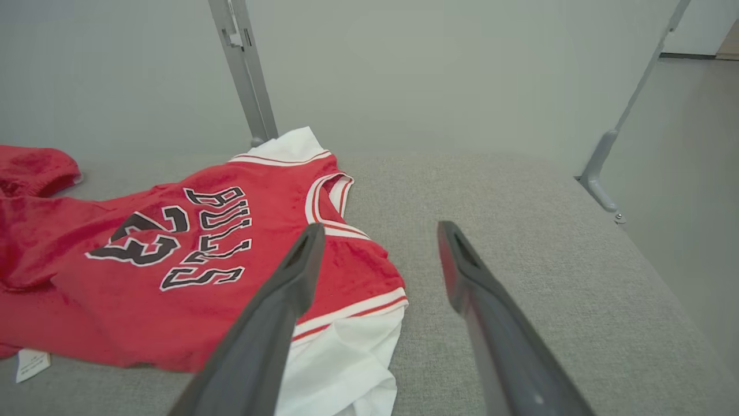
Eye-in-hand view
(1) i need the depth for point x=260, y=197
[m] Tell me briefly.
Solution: Somewhere near 0.354 meters.
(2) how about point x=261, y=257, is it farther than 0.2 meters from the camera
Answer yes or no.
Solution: Yes
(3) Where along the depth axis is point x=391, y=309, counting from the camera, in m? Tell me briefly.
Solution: Close to 0.239 meters.
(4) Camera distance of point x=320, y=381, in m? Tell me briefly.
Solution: Somewhere near 0.202 meters.
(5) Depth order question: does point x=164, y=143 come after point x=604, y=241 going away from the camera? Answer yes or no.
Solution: Yes
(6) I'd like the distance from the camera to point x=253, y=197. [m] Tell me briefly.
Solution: Roughly 0.353 meters from the viewpoint.
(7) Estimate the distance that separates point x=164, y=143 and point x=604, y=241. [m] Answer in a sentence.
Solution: I get 1.011 meters.
